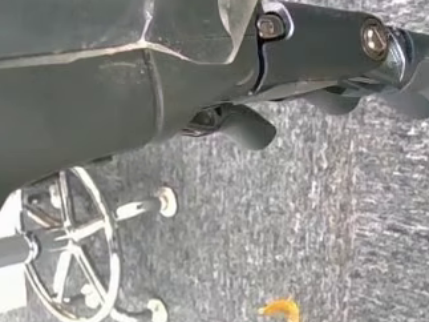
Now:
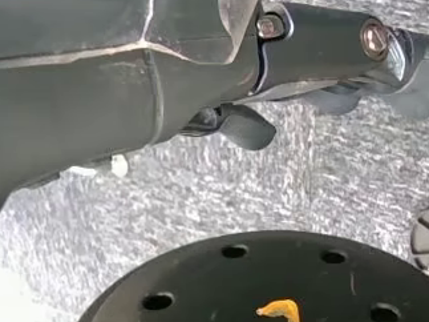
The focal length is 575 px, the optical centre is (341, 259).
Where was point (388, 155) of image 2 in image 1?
[422, 318]
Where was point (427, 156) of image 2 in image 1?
out of view
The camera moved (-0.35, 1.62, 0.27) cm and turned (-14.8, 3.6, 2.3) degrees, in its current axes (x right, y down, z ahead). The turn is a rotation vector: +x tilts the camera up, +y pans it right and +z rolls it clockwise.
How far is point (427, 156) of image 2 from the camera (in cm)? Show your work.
Same point in image 1: out of view, so can't triangulate
Estimated depth ≈ 72.9 cm
